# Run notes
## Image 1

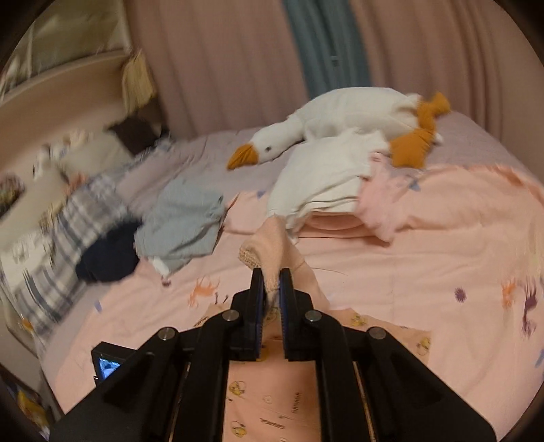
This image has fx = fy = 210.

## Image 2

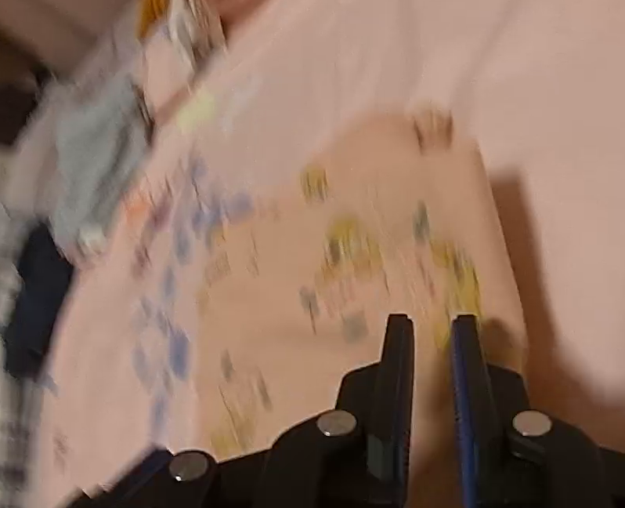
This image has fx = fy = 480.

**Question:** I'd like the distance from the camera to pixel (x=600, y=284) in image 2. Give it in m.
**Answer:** 0.122

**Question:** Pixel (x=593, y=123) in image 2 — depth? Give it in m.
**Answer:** 0.139

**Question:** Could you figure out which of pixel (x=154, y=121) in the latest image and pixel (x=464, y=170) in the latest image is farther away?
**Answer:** pixel (x=154, y=121) in the latest image

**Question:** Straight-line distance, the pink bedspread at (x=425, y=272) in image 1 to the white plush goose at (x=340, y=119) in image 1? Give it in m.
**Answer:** 0.482

